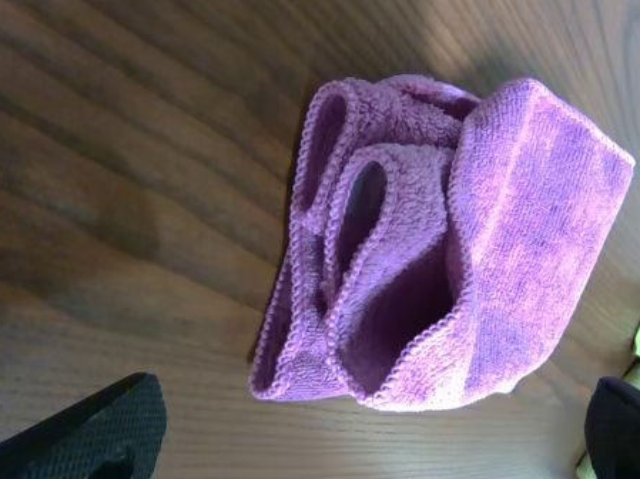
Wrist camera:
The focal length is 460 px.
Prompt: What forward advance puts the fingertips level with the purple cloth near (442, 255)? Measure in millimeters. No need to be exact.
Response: 56 millimetres

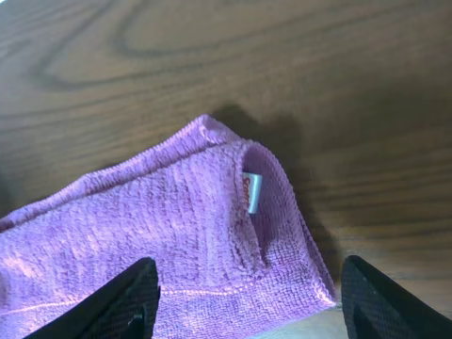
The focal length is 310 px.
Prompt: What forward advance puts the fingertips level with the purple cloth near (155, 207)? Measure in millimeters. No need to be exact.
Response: 68 millimetres

